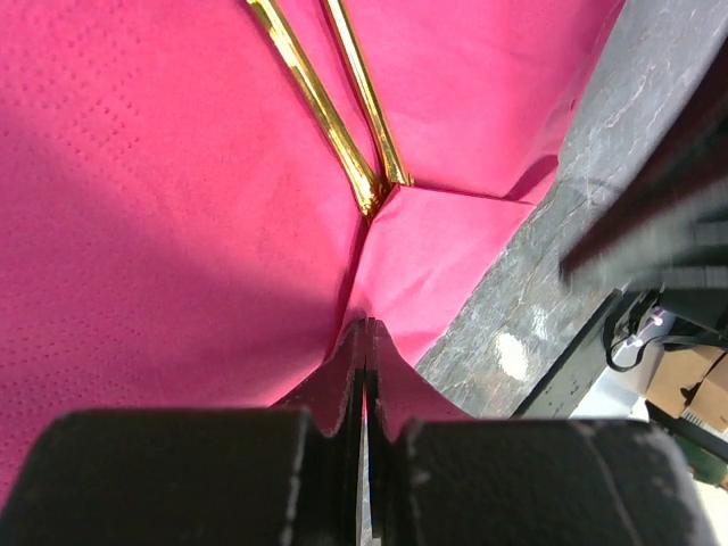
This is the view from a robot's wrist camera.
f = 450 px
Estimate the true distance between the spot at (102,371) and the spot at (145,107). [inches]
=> 2.2 inches
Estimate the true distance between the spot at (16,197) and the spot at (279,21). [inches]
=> 2.2 inches
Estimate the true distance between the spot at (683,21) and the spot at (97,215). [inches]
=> 11.3 inches
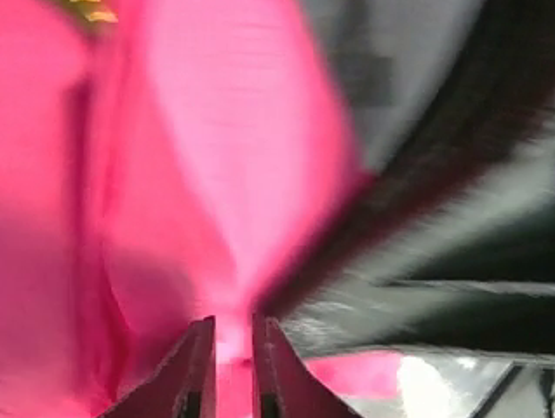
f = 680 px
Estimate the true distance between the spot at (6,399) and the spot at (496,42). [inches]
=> 4.6 inches
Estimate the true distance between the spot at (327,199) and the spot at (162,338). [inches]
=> 2.0 inches
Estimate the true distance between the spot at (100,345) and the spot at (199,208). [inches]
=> 1.4 inches
